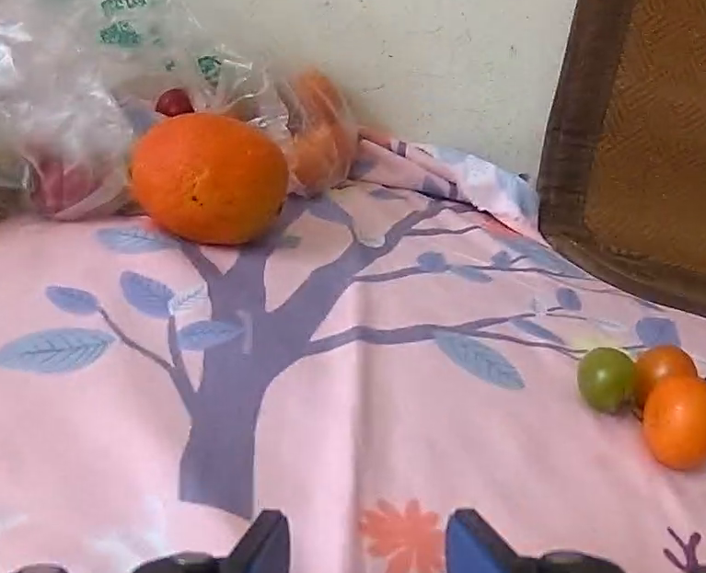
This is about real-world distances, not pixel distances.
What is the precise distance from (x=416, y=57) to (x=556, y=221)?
146 mm

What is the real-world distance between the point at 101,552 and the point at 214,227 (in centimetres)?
17.1

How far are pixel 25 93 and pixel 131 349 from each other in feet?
0.519

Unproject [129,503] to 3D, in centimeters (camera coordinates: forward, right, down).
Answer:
(18.6, -6.6, 6.2)

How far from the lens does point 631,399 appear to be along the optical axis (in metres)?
0.275

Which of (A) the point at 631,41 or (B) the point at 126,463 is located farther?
(A) the point at 631,41

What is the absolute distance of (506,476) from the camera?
23.0cm

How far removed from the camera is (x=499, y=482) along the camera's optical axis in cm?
22.7

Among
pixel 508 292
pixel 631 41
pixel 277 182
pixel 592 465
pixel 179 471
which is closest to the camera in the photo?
pixel 179 471

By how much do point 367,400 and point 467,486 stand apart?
0.049 meters

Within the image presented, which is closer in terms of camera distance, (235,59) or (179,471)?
(179,471)

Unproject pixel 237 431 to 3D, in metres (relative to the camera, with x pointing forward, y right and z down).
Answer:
(0.221, -0.038, 0.048)

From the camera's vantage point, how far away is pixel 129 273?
28.6cm

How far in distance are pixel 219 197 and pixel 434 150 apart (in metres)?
0.203

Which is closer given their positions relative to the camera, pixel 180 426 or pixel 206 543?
pixel 206 543

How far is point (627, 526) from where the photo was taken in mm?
220

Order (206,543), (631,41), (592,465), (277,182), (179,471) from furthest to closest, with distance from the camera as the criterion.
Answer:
1. (631,41)
2. (277,182)
3. (592,465)
4. (179,471)
5. (206,543)

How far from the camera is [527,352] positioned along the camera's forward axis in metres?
0.304

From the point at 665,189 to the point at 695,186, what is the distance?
0.024 meters

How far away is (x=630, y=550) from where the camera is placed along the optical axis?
21.1 centimetres

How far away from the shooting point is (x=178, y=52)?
1.185 feet

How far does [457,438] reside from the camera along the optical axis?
243 mm

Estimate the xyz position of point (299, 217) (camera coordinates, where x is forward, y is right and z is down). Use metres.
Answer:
(0.374, -0.029, -0.038)
